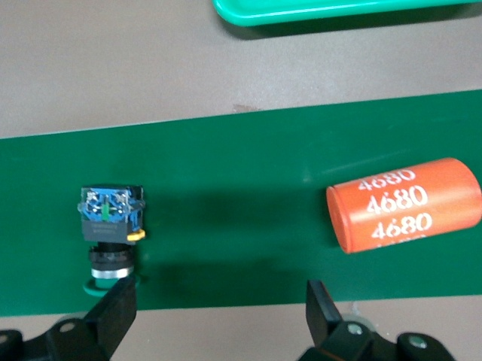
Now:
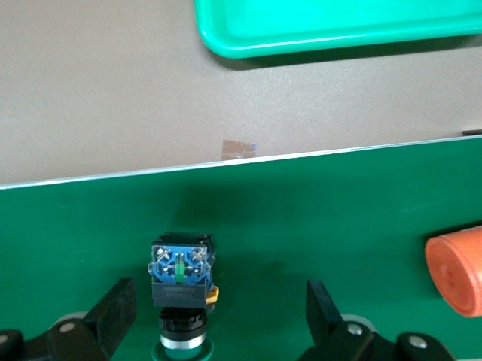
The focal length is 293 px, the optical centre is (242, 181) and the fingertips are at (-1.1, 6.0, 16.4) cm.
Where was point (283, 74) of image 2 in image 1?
[289, 43]
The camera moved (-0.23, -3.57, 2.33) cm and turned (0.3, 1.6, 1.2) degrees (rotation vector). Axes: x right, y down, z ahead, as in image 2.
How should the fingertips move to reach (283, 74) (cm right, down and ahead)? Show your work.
Match in image 1: (289, 43)
Lens distortion: small
Corrected for the turn = (289, 43) rotated by (-0.3, -1.6, -1.2) degrees = (278, 45)
Shift in y = 45 - 74 = -29 px
Pixels from centre = 45 - 181 = -136 px
Depth = (focal length * move down - pixels from centre * move ahead) / shift = (293 * (-3.57) - (-136) * 2.33) / (-29) = (-1046.01 - (-316.88)) / (-29) = -729.13 / (-29) = 25.1 cm
Right of the camera ≈ 3.5 cm
Down from the camera ≈ -9.3 cm
From the fingertips = (right, down, depth) - fingertips = (3.5, -9.3, 25.1) - (-1.1, 6.0, 16.4) = (4.6, -15.3, 8.7) cm
Between the fingers? no
